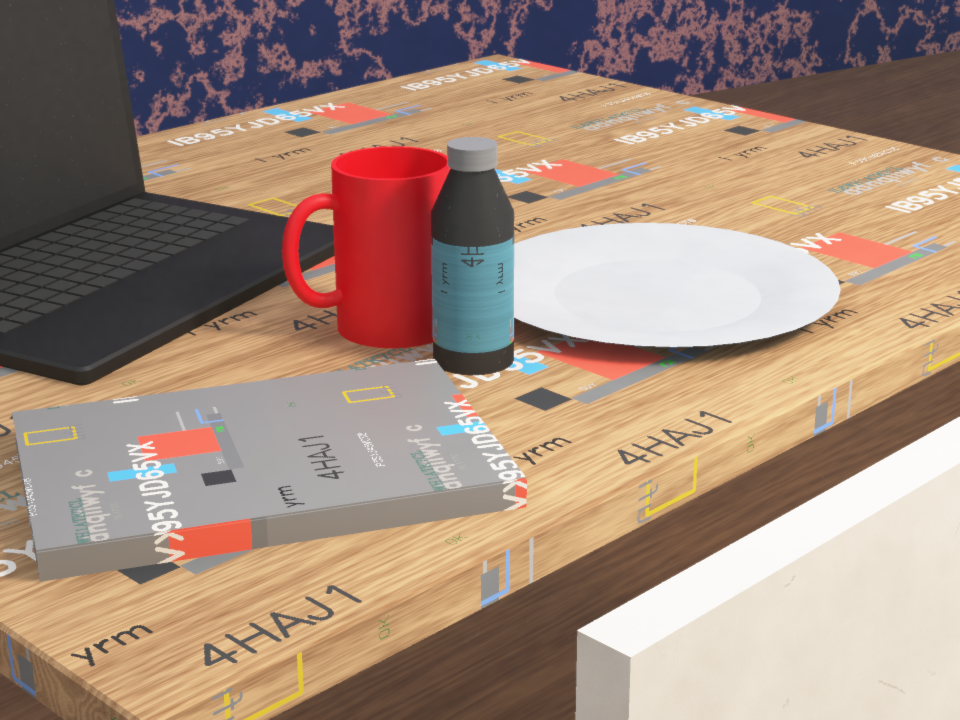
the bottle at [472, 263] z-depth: 104.3 cm
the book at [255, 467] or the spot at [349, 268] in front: The book at [255, 467]
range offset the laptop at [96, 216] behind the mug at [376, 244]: 23.8 cm
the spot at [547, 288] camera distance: 119.6 cm
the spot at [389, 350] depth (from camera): 110.9 cm
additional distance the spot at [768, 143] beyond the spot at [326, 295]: 43.8 cm
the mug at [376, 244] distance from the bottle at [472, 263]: 7.5 cm
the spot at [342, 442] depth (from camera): 94.4 cm
